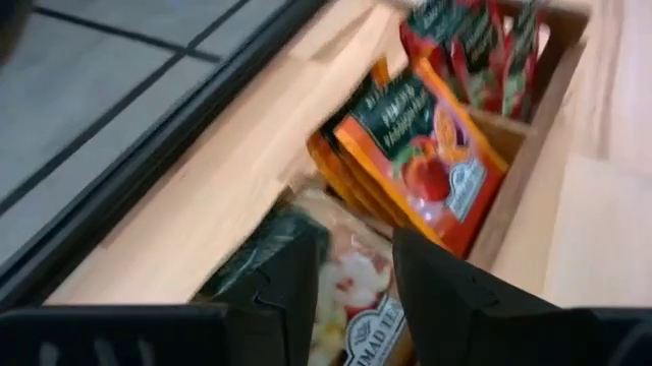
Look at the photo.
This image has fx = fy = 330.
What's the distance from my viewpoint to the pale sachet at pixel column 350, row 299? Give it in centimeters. Close to 11.7 cm.
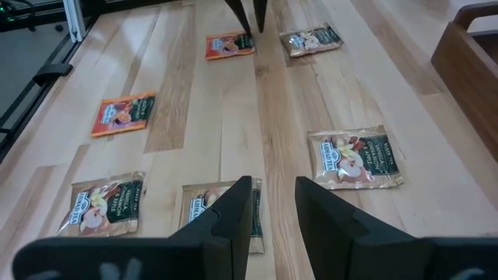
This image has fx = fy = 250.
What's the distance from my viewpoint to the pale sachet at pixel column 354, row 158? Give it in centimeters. Close to 23.5 cm.
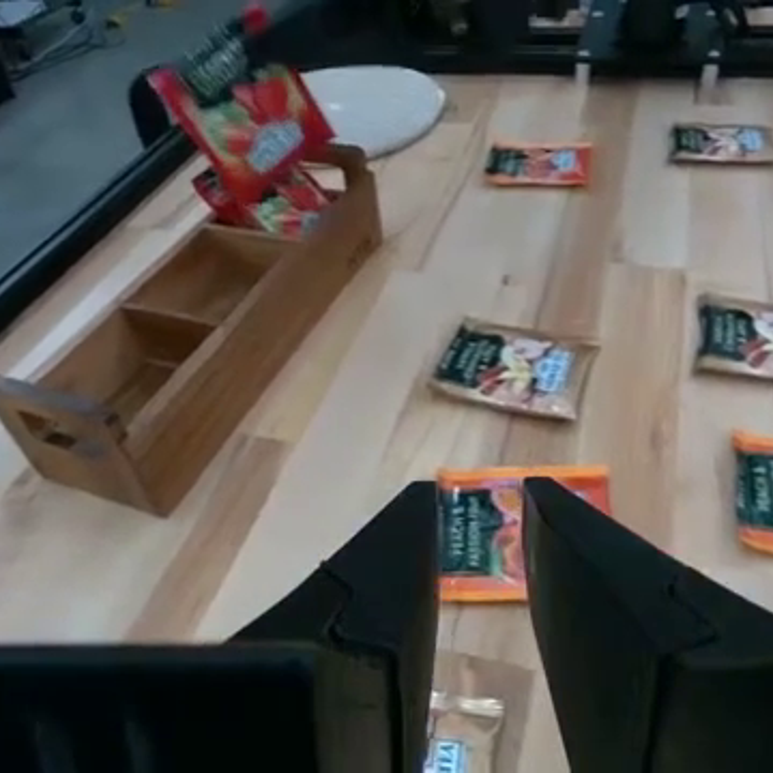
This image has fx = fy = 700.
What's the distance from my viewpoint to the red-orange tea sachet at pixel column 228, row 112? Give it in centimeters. Close to 35.5 cm.
